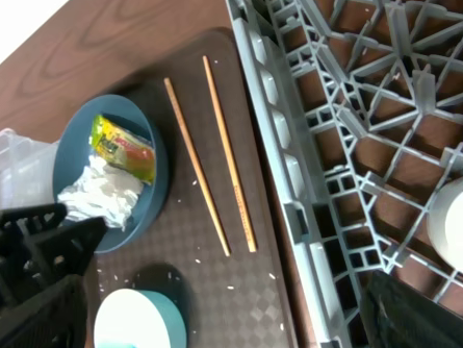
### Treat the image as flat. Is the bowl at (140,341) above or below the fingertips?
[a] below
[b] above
a

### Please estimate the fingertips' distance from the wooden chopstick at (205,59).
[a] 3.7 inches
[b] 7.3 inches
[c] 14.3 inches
c

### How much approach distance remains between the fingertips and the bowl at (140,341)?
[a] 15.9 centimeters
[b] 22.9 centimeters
b

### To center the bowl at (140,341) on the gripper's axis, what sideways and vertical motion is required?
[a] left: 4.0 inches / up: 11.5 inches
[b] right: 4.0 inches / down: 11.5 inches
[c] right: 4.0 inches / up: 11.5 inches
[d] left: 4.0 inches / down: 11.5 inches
d

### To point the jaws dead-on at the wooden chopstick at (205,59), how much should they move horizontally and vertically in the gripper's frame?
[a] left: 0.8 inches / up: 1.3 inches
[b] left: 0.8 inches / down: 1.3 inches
a

